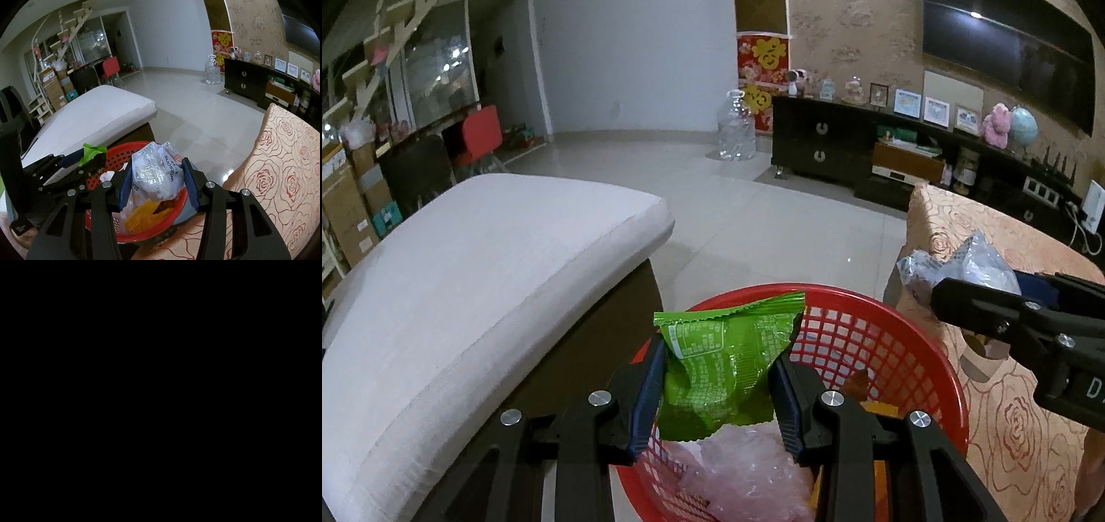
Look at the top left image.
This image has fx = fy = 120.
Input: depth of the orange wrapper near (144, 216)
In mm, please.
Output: The orange wrapper near (144, 216) sits about 170 millimeters away.
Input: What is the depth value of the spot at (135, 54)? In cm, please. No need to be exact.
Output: Approximately 317 centimeters.
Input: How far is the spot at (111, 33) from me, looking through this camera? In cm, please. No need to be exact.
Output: Looks like 323 centimeters.
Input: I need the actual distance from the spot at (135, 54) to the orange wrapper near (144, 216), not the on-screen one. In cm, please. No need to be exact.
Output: Approximately 394 centimeters.
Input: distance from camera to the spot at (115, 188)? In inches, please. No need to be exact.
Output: Roughly 3 inches.
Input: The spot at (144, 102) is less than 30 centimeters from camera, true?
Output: no
